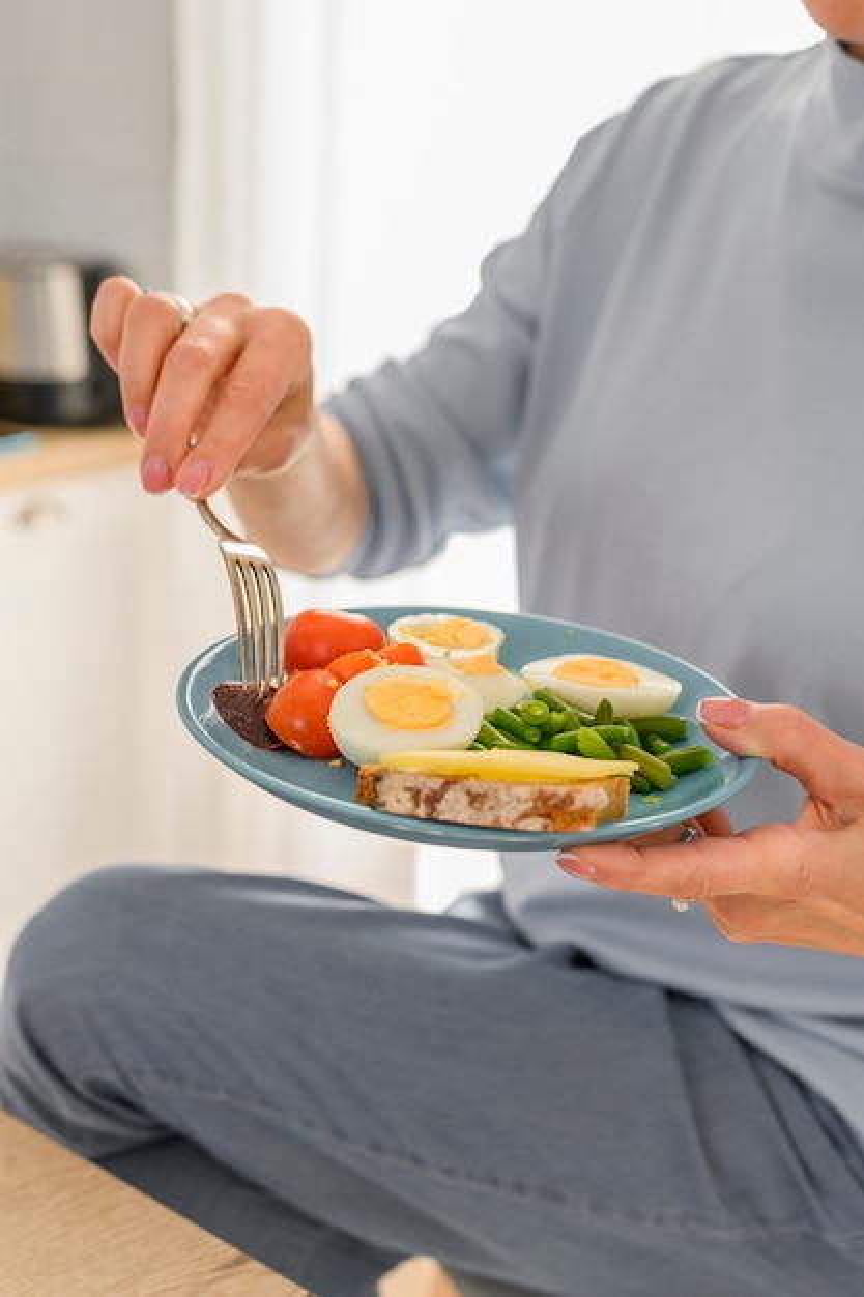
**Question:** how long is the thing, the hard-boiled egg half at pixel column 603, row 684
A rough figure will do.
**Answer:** 2 inches

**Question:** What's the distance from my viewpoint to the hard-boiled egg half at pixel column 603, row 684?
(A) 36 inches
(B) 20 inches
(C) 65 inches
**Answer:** (A)

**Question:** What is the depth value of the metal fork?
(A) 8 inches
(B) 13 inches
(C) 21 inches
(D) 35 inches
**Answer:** (D)

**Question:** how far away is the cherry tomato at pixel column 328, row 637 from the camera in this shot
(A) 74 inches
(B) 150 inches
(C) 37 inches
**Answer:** (C)

